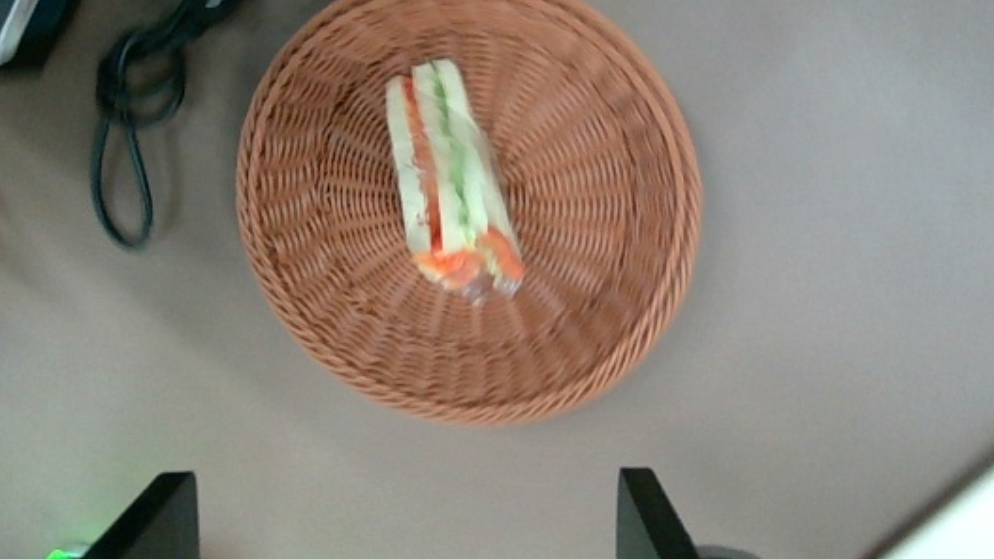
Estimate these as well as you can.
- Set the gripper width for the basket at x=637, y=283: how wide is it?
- To fit around the basket at x=637, y=283, the fingers should spread 29.3 centimetres.
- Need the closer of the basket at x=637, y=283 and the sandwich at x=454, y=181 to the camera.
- In this photo, of the basket at x=637, y=283 and the sandwich at x=454, y=181, the one closer to the camera is the sandwich.
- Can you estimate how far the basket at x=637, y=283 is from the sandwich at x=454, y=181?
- A string stretched from the sandwich at x=454, y=181 to the basket at x=637, y=283 would measure 14.7 centimetres.
